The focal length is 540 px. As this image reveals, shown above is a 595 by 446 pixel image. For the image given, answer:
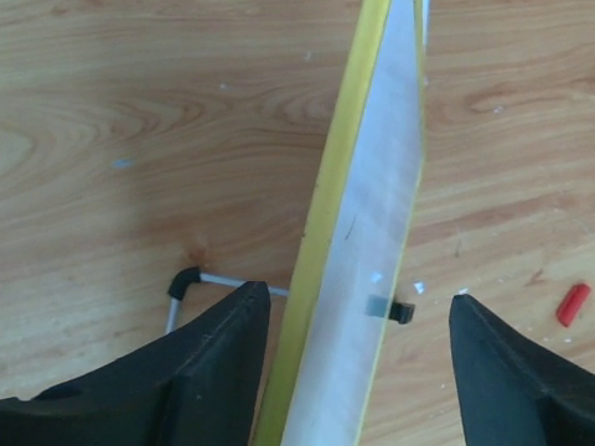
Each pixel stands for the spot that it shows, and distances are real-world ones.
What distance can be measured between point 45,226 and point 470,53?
0.33m

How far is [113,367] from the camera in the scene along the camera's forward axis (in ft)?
0.29

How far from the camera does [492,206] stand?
428mm

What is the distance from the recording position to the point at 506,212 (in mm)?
432

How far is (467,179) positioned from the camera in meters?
0.42

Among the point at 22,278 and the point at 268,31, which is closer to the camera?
the point at 22,278

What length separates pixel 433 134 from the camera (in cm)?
40.9

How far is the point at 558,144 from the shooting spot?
0.44 m

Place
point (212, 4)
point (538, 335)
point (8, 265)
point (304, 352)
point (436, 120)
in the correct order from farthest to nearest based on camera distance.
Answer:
point (538, 335)
point (436, 120)
point (212, 4)
point (8, 265)
point (304, 352)

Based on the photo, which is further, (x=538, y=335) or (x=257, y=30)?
(x=538, y=335)

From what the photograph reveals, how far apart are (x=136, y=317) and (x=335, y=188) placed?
0.893ft

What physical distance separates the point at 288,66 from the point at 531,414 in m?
0.34

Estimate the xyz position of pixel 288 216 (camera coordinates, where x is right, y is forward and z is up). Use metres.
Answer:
(-0.005, 0.380, 0.005)

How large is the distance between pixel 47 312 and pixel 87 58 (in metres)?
0.16

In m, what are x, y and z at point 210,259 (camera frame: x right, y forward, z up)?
(-0.057, 0.367, -0.024)

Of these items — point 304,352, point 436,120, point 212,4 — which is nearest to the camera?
point 304,352

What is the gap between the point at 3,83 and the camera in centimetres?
32.9

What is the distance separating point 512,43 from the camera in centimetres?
42.5

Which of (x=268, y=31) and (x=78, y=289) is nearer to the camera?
(x=78, y=289)

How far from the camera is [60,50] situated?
0.34m

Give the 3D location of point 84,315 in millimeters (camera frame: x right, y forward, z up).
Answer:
(-130, 348, -57)

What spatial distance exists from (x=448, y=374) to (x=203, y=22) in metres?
0.32

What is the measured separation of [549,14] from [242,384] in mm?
444
